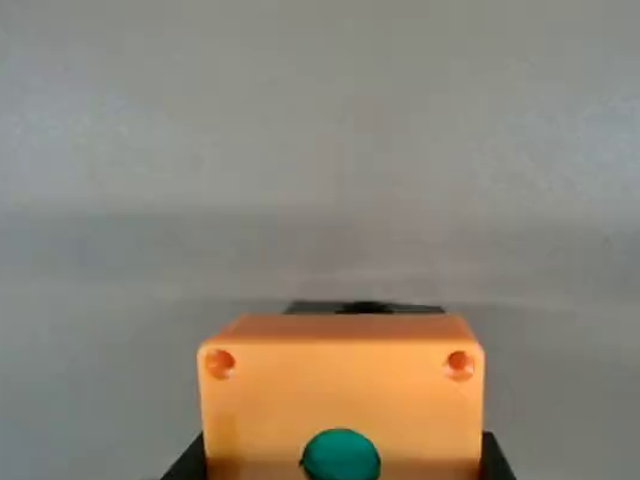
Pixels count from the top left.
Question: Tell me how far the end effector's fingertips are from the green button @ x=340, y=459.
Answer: That's about 3 cm.

